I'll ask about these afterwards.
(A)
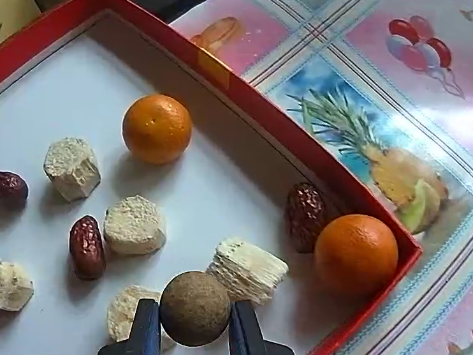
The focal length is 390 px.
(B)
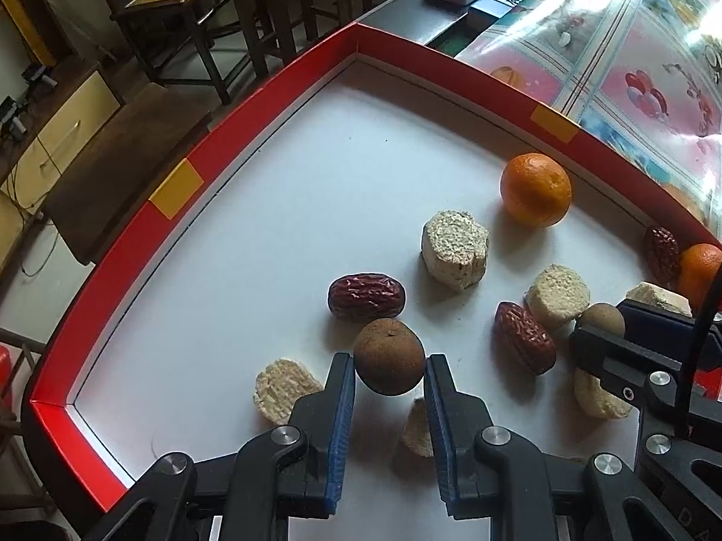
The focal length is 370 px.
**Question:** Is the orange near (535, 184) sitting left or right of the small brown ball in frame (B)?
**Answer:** Right.

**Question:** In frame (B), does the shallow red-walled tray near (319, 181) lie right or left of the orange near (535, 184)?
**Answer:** Left.

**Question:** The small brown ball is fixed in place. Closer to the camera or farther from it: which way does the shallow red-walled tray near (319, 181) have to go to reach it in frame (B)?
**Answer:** Closer.

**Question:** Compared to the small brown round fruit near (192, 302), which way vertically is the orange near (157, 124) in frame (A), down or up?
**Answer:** Up.

